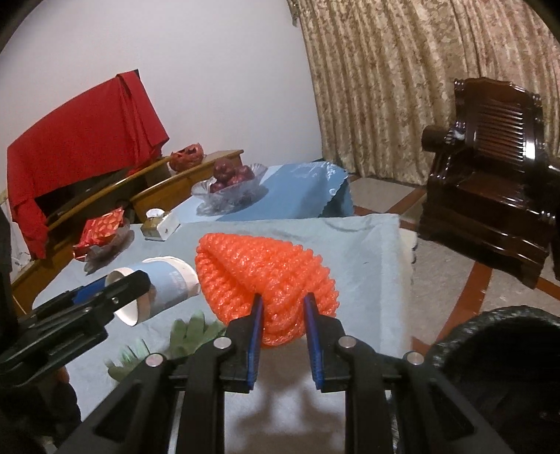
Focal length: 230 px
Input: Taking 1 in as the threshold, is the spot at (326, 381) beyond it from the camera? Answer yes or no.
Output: Yes
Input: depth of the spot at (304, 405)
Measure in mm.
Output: Its depth is about 177 mm.
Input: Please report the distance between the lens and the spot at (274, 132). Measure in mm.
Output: It's roughly 2106 mm from the lens.
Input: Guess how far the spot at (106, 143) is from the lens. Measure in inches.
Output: It's roughly 40.5 in from the lens.
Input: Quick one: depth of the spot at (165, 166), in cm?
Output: 148.1 cm.
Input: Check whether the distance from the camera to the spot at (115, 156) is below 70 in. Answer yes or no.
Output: Yes
